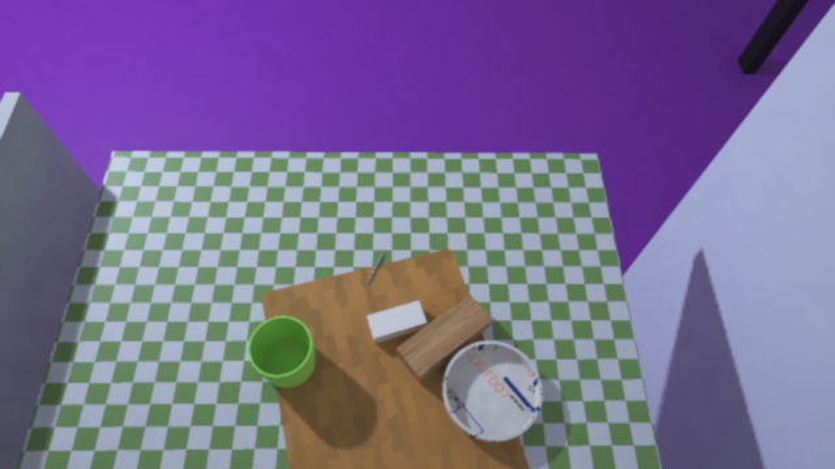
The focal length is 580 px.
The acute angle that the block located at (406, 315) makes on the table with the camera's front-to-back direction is 69 deg.
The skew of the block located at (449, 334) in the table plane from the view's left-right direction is 39 deg.
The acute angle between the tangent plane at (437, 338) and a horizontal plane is 0 deg.
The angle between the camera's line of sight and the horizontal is 61 deg.
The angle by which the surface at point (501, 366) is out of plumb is 90 deg.
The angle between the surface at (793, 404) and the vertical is 0 deg.
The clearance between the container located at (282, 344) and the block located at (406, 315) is 7 cm.
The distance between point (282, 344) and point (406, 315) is 16 cm.
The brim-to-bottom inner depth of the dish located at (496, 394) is 2 cm.
